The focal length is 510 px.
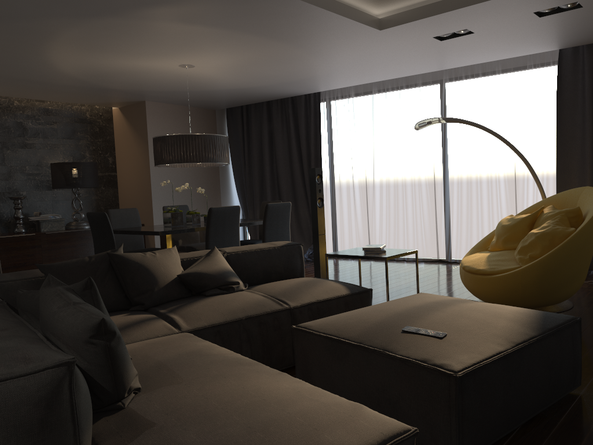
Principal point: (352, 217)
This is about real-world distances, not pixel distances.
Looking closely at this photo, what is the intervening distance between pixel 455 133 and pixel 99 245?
4.50 meters

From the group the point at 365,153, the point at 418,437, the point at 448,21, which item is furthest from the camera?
the point at 365,153

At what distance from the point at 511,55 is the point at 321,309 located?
405 centimetres

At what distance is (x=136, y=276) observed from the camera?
3.00 metres

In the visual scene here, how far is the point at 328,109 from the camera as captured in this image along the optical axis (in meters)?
7.89

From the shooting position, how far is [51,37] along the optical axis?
4430mm

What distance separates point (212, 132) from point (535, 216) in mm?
5805

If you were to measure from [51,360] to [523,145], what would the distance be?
6.01m

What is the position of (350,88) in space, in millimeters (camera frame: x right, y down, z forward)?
(-26, -1927, 7612)

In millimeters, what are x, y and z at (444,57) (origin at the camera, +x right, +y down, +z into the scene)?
(1036, -1796, 5730)

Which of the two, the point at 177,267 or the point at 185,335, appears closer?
the point at 185,335

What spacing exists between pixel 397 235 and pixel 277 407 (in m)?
5.88

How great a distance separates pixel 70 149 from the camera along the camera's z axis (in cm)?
757

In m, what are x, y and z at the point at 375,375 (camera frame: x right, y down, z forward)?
(0.10, 0.67, 2.16)

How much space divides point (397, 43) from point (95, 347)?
429cm

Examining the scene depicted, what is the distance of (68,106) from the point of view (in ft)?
24.7

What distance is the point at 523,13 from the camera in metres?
4.33

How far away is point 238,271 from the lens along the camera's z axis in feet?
12.0

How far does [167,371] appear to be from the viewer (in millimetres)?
1885

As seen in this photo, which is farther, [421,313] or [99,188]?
[99,188]

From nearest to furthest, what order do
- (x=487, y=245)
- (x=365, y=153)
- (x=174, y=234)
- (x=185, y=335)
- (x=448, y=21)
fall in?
(x=185, y=335)
(x=448, y=21)
(x=487, y=245)
(x=174, y=234)
(x=365, y=153)

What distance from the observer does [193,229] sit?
198 inches

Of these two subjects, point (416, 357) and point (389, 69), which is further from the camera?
point (389, 69)
